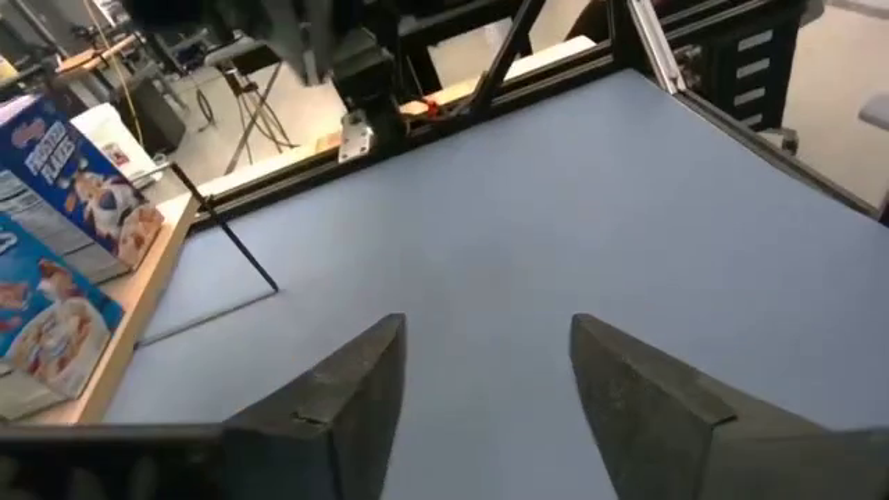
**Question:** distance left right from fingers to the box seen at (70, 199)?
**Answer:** left 27.5 cm

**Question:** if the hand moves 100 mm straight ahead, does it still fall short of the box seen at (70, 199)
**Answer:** yes

